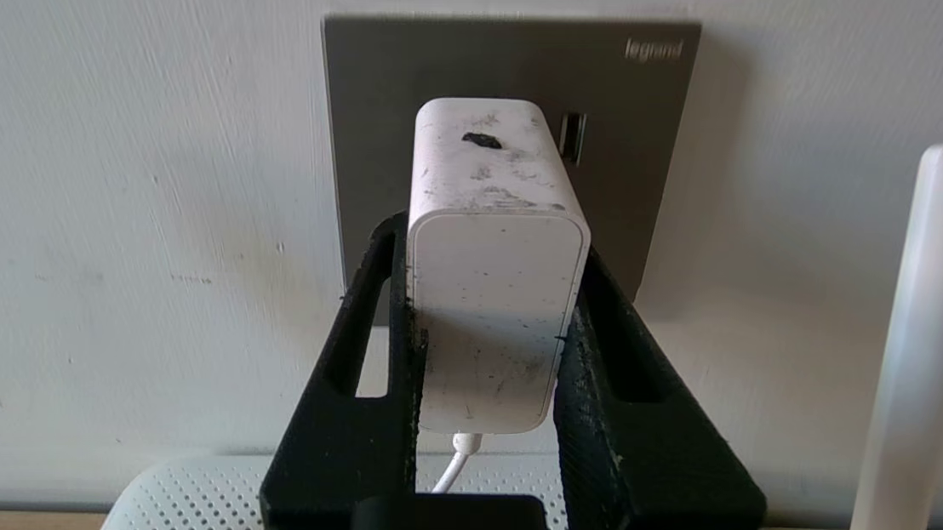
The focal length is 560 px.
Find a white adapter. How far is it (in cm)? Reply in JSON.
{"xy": [499, 237], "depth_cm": 9.3}
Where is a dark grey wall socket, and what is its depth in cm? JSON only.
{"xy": [601, 69], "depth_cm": 14.0}
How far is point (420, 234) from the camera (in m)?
0.094
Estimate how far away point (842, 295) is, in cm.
18.4
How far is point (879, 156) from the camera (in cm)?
16.0
